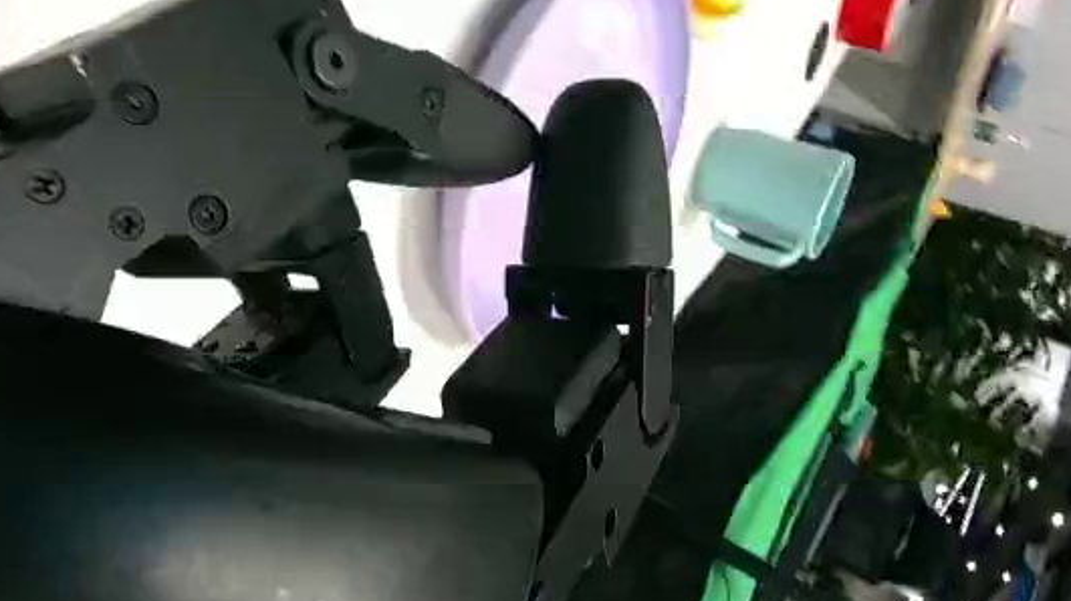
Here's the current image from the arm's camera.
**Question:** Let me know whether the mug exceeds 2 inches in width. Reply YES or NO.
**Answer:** YES

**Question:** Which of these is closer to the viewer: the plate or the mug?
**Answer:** plate

